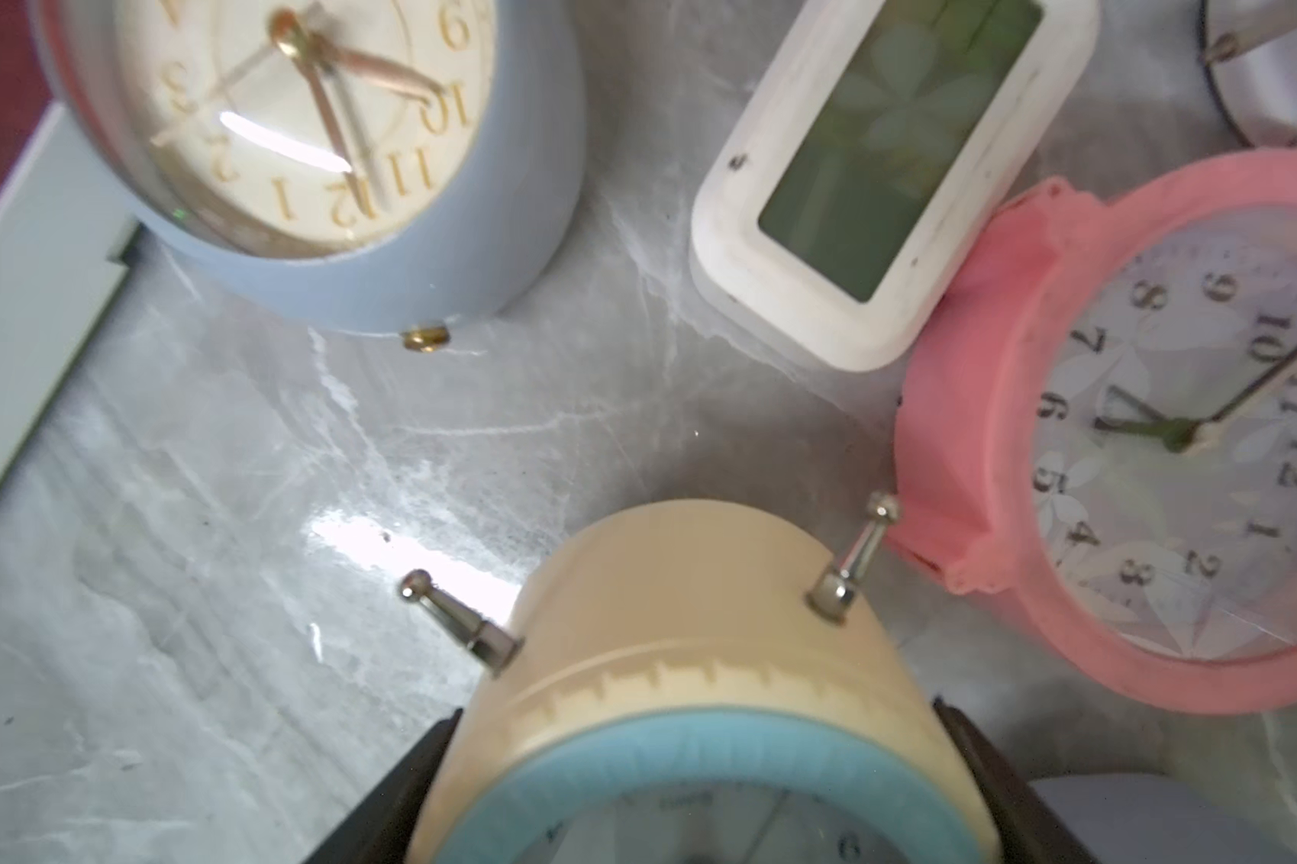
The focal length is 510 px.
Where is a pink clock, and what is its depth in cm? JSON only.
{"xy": [1150, 446], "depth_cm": 11.4}
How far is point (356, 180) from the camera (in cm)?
9.1
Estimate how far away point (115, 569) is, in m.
0.142
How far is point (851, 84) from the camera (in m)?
0.103
